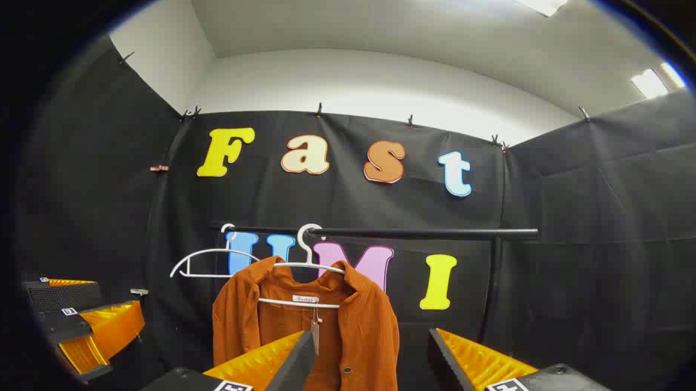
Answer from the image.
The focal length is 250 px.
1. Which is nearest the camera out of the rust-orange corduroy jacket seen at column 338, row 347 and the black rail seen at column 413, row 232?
The black rail
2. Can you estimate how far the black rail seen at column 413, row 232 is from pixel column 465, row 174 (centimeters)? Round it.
103 centimeters
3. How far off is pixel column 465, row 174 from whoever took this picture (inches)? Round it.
48 inches
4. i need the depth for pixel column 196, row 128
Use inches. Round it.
44 inches
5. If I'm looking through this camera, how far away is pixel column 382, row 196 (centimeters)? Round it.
111 centimeters
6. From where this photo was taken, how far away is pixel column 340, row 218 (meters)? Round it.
1.05 meters
